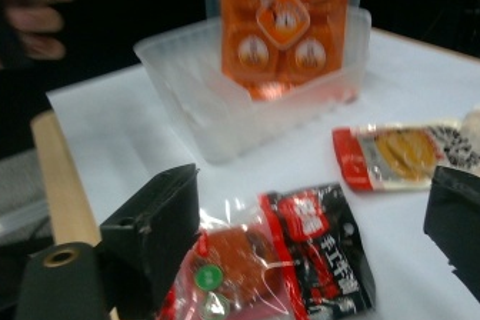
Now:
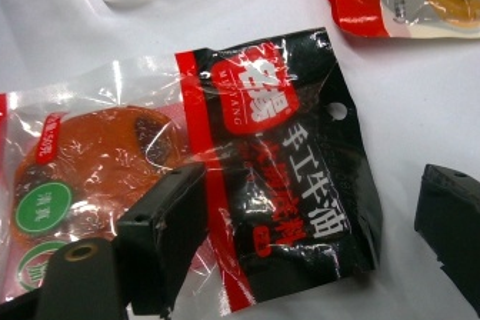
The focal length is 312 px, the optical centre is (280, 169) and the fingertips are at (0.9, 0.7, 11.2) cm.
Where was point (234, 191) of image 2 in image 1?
[299, 271]
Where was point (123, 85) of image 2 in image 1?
[230, 212]
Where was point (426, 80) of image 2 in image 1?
[395, 213]
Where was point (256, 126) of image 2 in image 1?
[306, 236]
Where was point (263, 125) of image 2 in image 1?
[310, 235]
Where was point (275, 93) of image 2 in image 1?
[314, 218]
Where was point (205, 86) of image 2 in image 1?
[277, 214]
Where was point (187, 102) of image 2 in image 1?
[269, 223]
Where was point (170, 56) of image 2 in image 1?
[255, 196]
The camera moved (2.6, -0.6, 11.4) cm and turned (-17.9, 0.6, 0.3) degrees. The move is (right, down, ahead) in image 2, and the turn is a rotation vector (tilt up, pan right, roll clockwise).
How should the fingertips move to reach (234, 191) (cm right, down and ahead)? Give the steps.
Match in image 1: (299, 271)
Lens distortion: small
Corrected for the turn = (299, 271) rotated by (17.9, -0.6, -0.3) degrees = (295, 170)
Shift in x = 295 - 234 = 61 px
Pixels from centre = 295 - 280 = 15 px
Depth = (focal length * move right - pixels from centre * move ahead) / shift = (312 * 2.6 - 15 * 11.4) / 61 = (811.2 - 171) / 61 = 640.2 / 61 = 10.5 cm
Right of the camera = (x - centre x) * depth / focal length = (234 - 280) * 10.5 / 312 = -1.5 cm
Down from the camera = (y - centre y) * depth / focal length = (191 - 169) * 10.5 / 312 = 0.7 cm
From the fingertips = (right, down, depth) - fingertips = (-1.5, 0.7, 10.5) - (0.9, 0.7, 11.2) = (-2.4, 0.0, -0.7) cm
Between the fingers? maybe
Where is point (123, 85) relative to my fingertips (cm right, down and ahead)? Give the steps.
Match in image 1: (230, 212)
Lens distortion: small
Corrected for the turn = (230, 212) rotated by (17.9, -0.6, -0.3) degrees = (226, 114)
Shift in x = 226 - 123 = 103 px
Pixels from centre = 226 - 280 = -54 px
Depth = (focal length * move right - pixels from centre * move ahead) / shift = (312 * 2.6 - (-54) * 11.4) / 103 = (811.2 - (-615.6)) / 103 = 1426.8 / 103 = 13.9 cm
Right of the camera = (x - centre x) * depth / focal length = (123 - 280) * 13.9 / 312 = -7.0 cm
Down from the camera = (y - centre y) * depth / focal length = (85 - 169) * 13.9 / 312 = -3.7 cm
From the fingertips = (right, down, depth) - fingertips = (-7.0, -3.7, 13.9) - (0.9, 0.7, 11.2) = (-7.9, -4.4, 2.7) cm
Between the fingers? no
